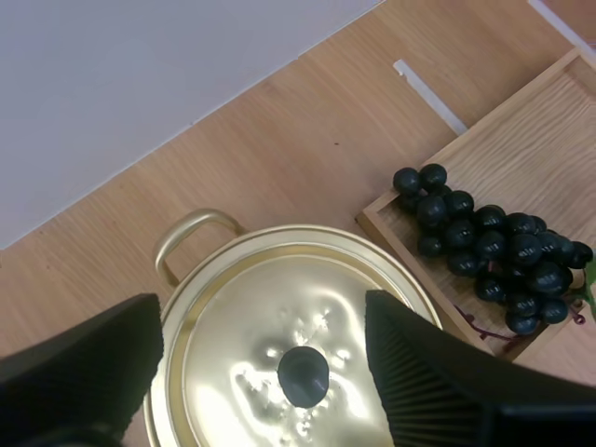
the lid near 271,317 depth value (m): 0.21
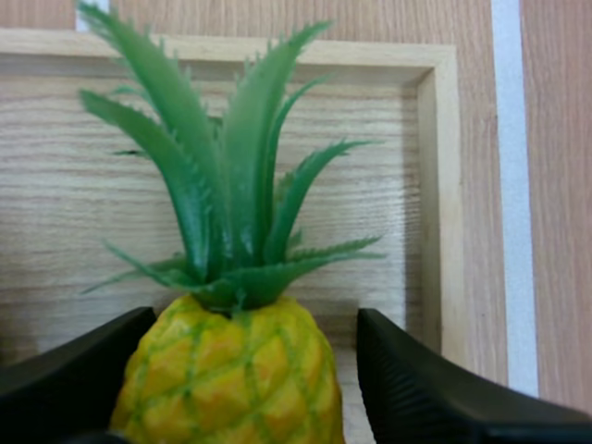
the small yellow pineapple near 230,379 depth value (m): 0.07
